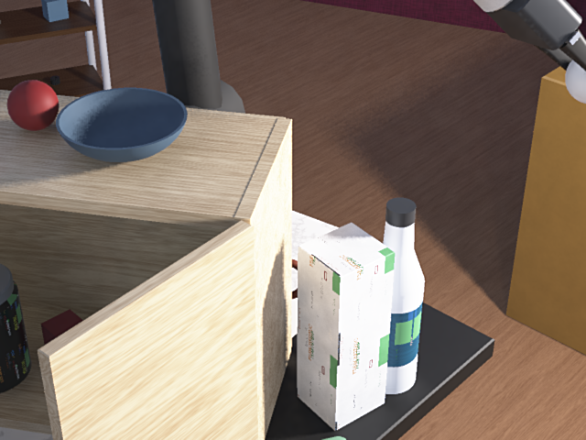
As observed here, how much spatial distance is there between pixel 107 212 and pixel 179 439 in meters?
0.211

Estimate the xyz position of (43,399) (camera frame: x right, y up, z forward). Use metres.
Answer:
(-0.271, -0.194, 1.122)

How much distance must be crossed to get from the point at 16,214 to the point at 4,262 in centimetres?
7.6

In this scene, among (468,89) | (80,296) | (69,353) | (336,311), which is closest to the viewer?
(69,353)

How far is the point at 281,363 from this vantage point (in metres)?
1.149

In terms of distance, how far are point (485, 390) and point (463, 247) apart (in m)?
0.551

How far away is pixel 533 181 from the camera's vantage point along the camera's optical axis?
2292 millimetres

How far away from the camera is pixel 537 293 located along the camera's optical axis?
2420 mm

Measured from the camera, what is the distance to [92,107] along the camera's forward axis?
101.6cm

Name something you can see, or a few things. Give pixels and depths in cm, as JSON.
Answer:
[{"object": "box", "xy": [343, 324], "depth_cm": 102.5}]

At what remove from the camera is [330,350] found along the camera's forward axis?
1052 millimetres

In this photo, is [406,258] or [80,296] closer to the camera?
[406,258]

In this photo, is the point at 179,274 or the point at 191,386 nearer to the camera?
the point at 179,274

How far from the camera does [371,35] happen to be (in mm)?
3906

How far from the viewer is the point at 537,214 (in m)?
2.323

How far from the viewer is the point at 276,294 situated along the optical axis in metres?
1.063

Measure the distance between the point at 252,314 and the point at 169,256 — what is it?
0.260 metres

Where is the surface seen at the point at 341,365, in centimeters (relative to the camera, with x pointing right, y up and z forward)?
(5.0, -14.8, 105.5)
